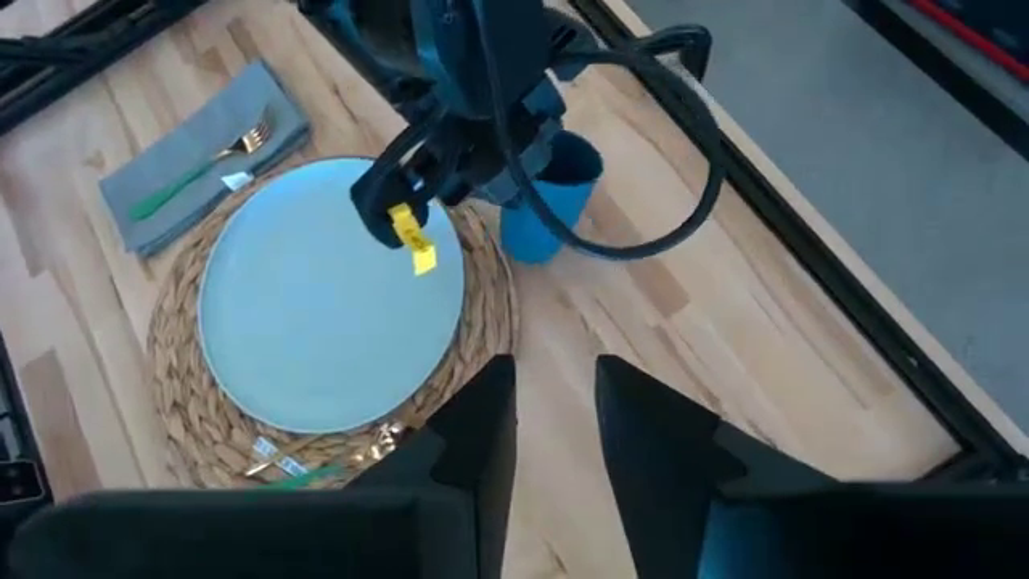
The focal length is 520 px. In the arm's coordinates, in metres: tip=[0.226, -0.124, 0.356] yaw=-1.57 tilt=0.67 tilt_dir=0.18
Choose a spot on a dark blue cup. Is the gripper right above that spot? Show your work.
Dark blue cup: pixel (566, 182)
Spot straight below the gripper: (578, 433)
Error right in the image ≈ -0.003 m
Error up in the image ≈ 0.193 m
Image right, in the arm's axes = (cos(yaw), sin(yaw)) = (cos(-1.57), sin(-1.57)) = (0.001, -1.000)
Image up, in the arm's axes = (-sin(yaw), cos(yaw)) = (1.000, 0.001)
Move = error right * image right + error up * image up = -0.003 * (0.001, -1.000) + 0.193 * (1.000, 0.001) = (0.193, 0.003) m
Goal = tip + move = (0.226, -0.124) + (0.193, 0.003) = (0.419, -0.121) m
Distance to move = sqrt(0.193^2 + 0.003^2) = 0.193 m
Lined up (within 0.02 m)? 0.193 >= 0.02, so no
